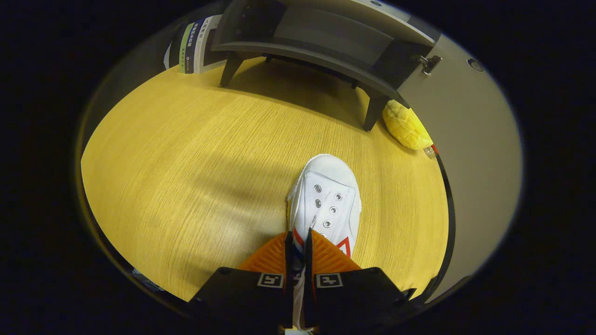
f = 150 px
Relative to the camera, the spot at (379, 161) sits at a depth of 10 inches.
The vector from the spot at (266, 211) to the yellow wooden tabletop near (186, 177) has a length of 4 inches.
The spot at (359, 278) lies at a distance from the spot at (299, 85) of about 16 inches.
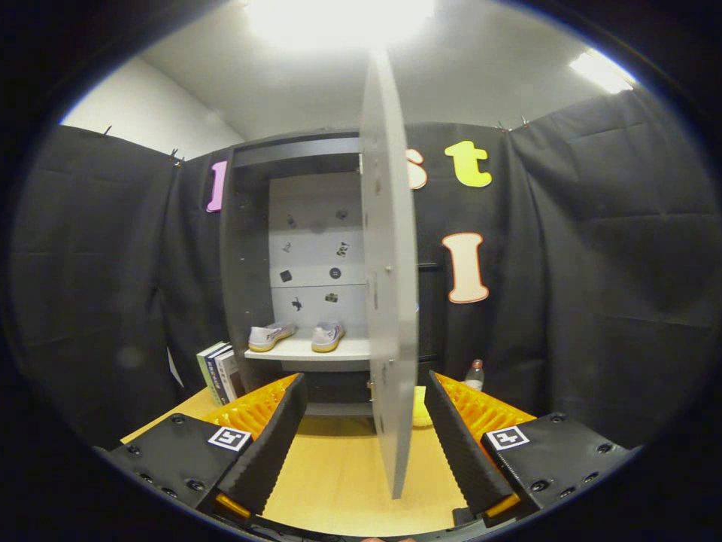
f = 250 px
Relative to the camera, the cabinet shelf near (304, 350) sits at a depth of 23 inches.
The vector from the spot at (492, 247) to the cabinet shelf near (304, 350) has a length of 32 inches.
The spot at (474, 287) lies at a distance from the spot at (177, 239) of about 55 inches.
